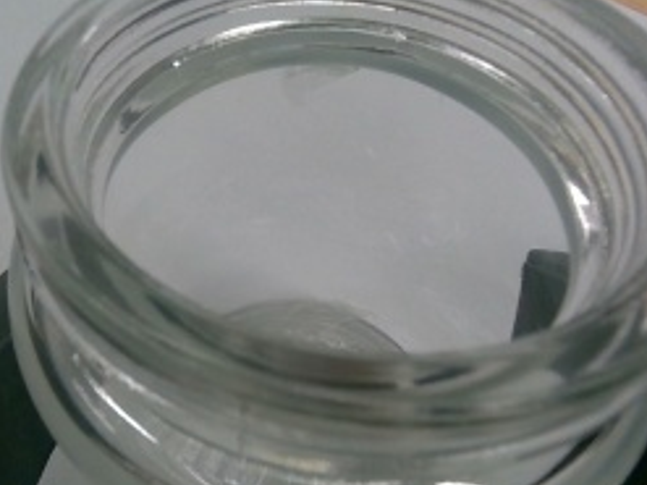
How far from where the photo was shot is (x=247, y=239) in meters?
0.18

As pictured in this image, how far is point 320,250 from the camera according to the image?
179mm

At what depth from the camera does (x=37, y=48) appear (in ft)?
0.68

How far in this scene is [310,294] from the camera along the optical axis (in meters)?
0.17

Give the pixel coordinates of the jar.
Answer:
(357, 263)

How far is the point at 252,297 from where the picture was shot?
16.3cm

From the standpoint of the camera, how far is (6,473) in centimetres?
6.5

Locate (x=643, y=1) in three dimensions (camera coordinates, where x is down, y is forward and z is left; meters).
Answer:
(-0.116, 0.295, -0.153)

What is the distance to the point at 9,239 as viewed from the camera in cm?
15.7

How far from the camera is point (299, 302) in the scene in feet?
0.54

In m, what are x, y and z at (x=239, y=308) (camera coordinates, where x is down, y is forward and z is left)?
(0.019, 0.160, 0.024)
